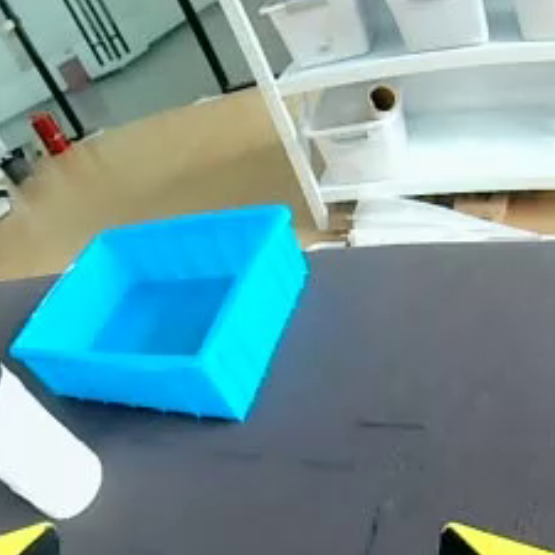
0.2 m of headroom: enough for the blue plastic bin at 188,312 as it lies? yes
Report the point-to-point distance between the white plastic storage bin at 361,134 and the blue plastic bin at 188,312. 1.197 m
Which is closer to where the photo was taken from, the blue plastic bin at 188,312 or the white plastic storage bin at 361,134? the blue plastic bin
